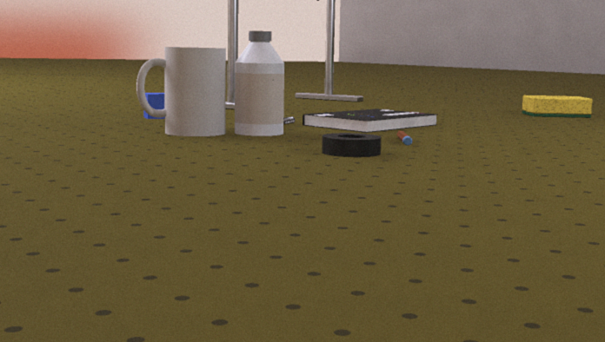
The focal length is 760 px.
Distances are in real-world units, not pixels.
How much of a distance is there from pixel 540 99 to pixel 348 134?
64.6 cm

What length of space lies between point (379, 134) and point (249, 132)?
0.182 m

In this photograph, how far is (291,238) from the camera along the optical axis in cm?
46.8

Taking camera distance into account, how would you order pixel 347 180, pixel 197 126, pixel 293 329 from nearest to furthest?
pixel 293 329 < pixel 347 180 < pixel 197 126

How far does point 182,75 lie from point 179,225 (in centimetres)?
50.1

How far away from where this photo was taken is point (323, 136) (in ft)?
2.752

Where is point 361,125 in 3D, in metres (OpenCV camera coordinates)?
(0.082, -0.064, 1.070)

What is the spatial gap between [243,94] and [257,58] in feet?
0.163

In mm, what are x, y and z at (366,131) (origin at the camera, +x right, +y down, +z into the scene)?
(89, -55, 1065)

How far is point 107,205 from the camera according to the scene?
55.4 centimetres

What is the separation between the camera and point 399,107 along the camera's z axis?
154.6cm

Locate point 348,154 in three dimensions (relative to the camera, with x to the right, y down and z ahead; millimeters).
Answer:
(49, -18, 819)

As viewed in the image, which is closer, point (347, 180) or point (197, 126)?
point (347, 180)

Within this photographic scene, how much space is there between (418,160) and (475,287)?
439mm

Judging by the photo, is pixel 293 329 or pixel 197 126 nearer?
pixel 293 329

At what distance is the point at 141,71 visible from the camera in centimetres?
97.6

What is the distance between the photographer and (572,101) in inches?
54.26

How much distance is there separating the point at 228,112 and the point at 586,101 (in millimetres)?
650

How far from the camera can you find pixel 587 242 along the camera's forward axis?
1.538 ft

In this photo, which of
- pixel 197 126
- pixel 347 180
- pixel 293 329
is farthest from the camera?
pixel 197 126

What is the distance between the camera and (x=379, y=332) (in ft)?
1.032

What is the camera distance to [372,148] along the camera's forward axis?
0.825 meters

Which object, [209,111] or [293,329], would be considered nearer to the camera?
[293,329]
